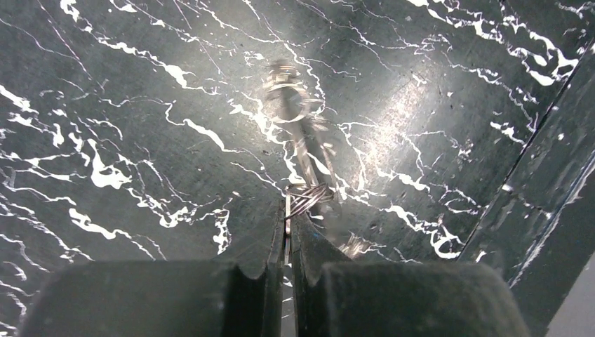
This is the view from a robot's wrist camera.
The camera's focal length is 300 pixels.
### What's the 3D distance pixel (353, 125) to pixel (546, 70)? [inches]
8.2 inches

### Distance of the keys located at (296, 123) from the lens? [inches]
12.1 inches

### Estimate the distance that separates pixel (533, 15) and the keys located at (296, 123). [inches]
10.5 inches

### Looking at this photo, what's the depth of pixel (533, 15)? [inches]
12.0 inches

